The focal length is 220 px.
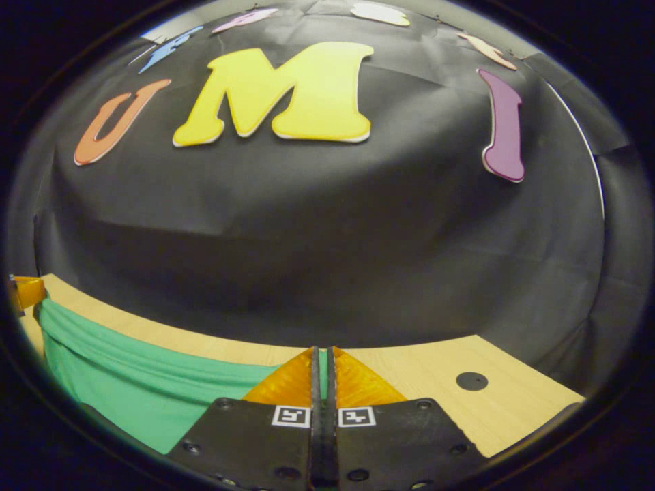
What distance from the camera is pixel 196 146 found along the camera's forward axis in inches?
10.65

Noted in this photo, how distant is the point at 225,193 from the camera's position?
11.10 inches

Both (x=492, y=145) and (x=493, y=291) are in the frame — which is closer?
(x=492, y=145)

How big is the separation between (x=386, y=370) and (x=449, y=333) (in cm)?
18.4

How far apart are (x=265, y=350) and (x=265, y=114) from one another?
0.418m

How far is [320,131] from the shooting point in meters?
0.277

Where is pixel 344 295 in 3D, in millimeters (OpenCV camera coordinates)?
(26, 87, 328)

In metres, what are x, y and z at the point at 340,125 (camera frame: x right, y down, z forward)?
(0.020, -0.201, 0.277)

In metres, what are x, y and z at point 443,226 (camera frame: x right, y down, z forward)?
(0.185, -0.035, 0.313)

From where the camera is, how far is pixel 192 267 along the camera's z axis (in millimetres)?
295

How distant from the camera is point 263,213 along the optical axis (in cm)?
28.9

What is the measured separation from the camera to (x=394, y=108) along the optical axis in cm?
27.4

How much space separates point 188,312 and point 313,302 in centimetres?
22.5

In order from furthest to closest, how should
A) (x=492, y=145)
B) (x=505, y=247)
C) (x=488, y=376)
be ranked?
(x=505, y=247), (x=492, y=145), (x=488, y=376)

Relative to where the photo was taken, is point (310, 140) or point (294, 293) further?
point (294, 293)

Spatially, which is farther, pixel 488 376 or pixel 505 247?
pixel 505 247

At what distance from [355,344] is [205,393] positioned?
0.265 meters

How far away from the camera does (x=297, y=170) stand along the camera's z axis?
28.4 centimetres

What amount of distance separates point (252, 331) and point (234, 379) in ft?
0.438

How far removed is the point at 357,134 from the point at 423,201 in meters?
0.150

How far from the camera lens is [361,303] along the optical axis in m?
0.332

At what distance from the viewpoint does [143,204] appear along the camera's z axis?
26.3 cm

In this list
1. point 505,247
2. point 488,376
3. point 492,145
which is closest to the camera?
point 488,376
